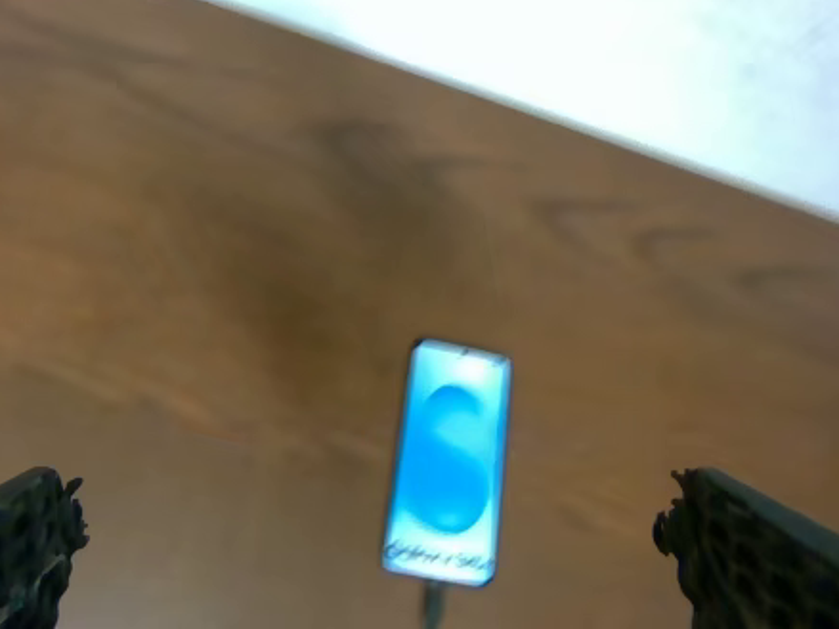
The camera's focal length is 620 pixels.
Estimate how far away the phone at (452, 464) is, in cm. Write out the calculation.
Actual size ≈ 15.9 cm
Edges: (436, 580), (469, 349)
Size in pixels = √((469 - 436)² + (580 - 349)²) = 233 px
Distance = focal length × actual size / size in pixels = 620 × 15.9 / 233 = 42.3 cm
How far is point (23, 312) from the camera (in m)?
0.417
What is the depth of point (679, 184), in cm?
58.6
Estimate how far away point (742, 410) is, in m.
0.507
